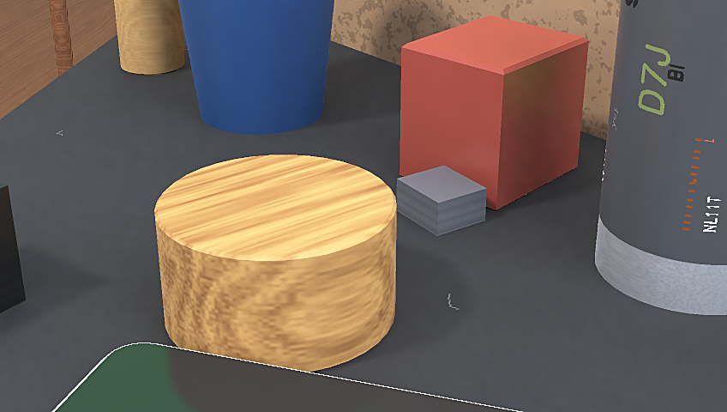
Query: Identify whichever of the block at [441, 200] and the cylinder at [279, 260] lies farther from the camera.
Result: the block
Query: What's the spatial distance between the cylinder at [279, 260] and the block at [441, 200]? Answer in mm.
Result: 89mm
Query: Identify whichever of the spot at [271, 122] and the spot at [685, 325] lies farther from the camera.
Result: the spot at [271, 122]
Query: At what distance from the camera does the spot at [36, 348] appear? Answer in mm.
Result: 273mm
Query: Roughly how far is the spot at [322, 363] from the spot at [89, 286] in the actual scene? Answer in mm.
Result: 78mm
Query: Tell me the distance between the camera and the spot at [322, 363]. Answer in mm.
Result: 263mm
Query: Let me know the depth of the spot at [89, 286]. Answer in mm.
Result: 302mm
